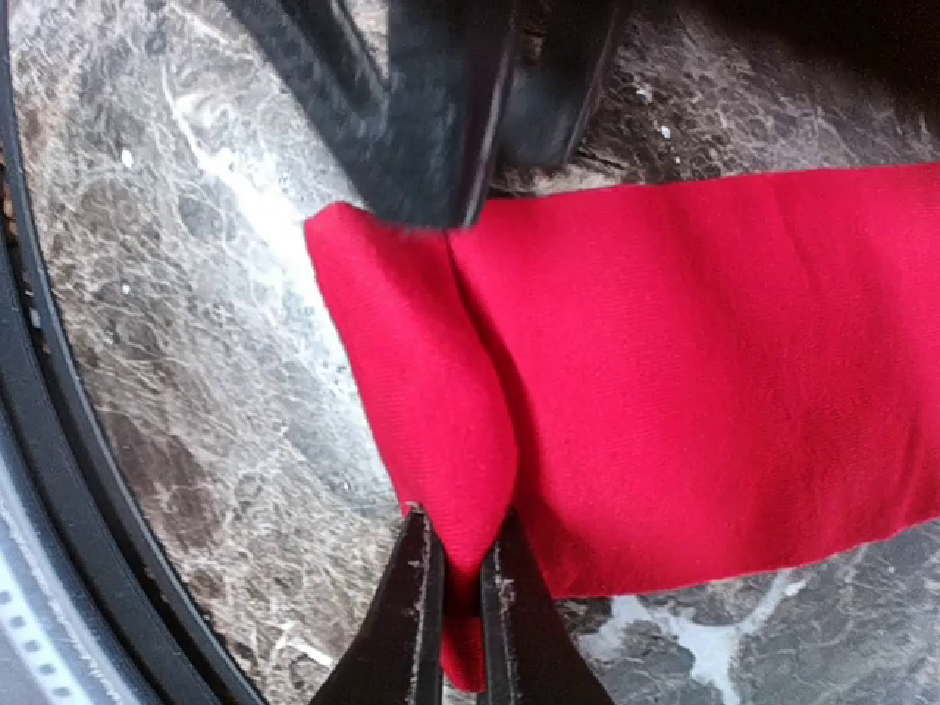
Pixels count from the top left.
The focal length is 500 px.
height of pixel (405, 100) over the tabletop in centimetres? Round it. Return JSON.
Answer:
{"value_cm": 4}
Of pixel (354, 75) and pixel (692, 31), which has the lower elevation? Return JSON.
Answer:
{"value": "pixel (692, 31)"}
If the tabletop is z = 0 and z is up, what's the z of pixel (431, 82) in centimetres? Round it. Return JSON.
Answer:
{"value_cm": 5}
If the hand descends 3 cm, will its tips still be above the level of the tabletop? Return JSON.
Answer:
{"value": false}
